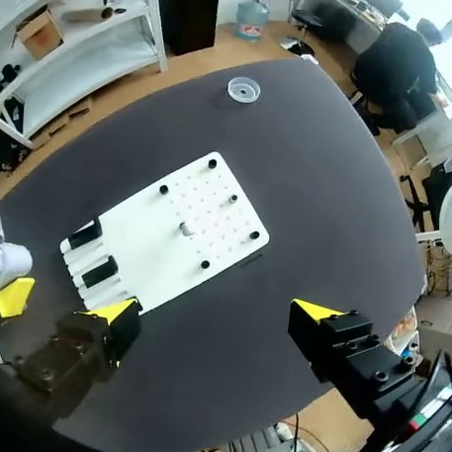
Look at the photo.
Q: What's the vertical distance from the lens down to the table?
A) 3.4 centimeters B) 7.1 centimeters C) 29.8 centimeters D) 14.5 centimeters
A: C
